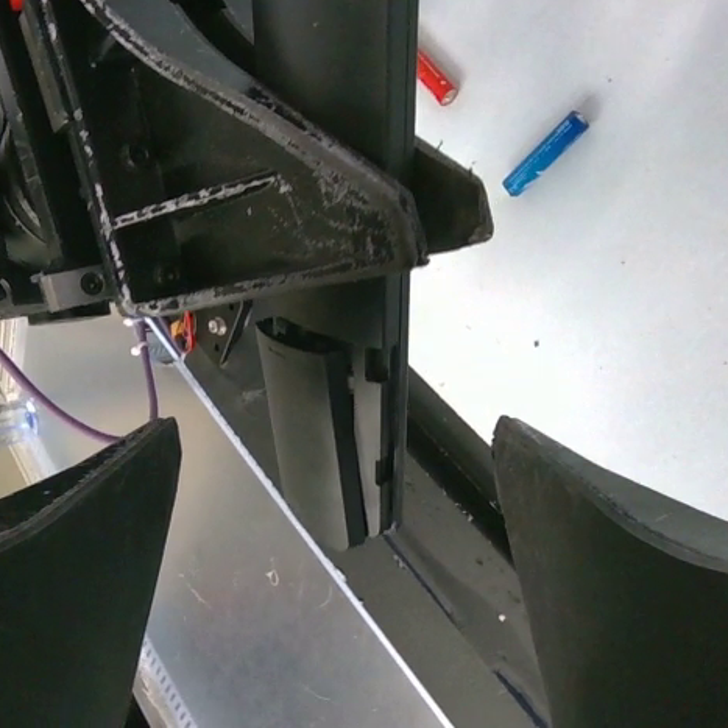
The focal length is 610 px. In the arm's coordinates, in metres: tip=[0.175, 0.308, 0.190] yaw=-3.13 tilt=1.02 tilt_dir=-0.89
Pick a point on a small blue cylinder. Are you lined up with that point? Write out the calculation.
Small blue cylinder: pixel (574, 127)
Spot straight below the gripper: (335, 427)
Gap right in the image ≈ -0.017 m, after correcting for the viewing angle (in raw pixels, the point is right of the landing spot)
Gap up in the image ≈ 0.095 m
Image right, in the arm's axes = (cos(yaw), sin(yaw)) = (cos(-3.13), sin(-3.13)) = (-1.000, -0.012)
Image up, in the arm's axes = (-sin(yaw), cos(yaw)) = (0.012, -1.000)
Move = gap right × image right + gap up × image up = -0.017 × (-1.000, -0.012) + 0.095 × (0.012, -1.000) = (0.018, -0.095) m
Goal = tip + move = (0.175, 0.308) + (0.018, -0.095) = (0.193, 0.213) m
Distance to move = √(0.018² + (-0.095)²) = 0.097 m
Lined up (within 0.02 m)? 0.097 ≥ 0.02, so no
